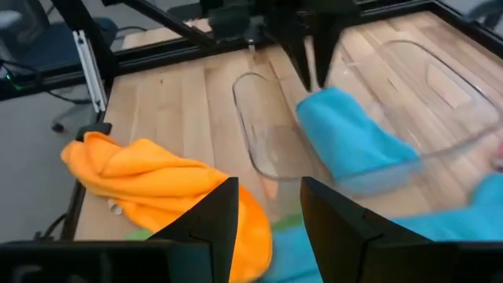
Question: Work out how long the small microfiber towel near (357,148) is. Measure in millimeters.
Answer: About 170 mm

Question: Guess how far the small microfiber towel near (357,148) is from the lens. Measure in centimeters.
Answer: About 30.4 cm

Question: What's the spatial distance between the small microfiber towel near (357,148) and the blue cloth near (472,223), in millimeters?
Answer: About 138 mm

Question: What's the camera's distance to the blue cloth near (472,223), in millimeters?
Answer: About 268 mm

